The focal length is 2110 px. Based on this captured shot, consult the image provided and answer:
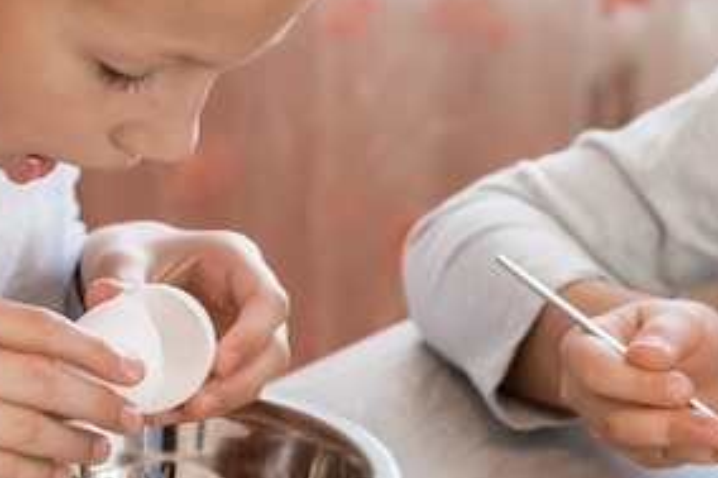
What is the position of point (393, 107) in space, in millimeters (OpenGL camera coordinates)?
(45, 173, -2804)

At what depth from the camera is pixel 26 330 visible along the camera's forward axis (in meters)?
1.05

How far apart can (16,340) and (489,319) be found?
1.72 ft

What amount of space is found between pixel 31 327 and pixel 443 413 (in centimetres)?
49

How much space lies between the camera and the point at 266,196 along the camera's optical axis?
117 inches

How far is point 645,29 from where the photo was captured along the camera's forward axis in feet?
8.43

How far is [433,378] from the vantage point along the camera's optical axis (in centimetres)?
154

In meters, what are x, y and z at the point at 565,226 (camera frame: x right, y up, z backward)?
(0.16, 0.01, -1.62)

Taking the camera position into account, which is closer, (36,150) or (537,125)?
(36,150)

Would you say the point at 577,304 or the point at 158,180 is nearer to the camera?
the point at 577,304

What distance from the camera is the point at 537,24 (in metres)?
2.65

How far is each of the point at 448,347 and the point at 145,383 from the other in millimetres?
467

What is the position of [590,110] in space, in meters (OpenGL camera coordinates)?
(0.28, 0.16, -2.64)

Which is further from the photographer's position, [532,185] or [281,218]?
[281,218]

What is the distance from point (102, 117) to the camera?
1165 millimetres

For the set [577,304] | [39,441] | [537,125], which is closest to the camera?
[39,441]

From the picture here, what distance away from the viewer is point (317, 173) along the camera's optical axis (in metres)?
2.91

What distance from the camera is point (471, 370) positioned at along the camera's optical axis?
1.49 metres

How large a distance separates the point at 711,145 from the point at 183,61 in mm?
577

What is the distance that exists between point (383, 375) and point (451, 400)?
0.06m

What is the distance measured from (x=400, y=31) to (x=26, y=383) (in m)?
1.76

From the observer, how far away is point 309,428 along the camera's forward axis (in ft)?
4.18

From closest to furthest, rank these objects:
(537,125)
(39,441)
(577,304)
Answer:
1. (39,441)
2. (577,304)
3. (537,125)
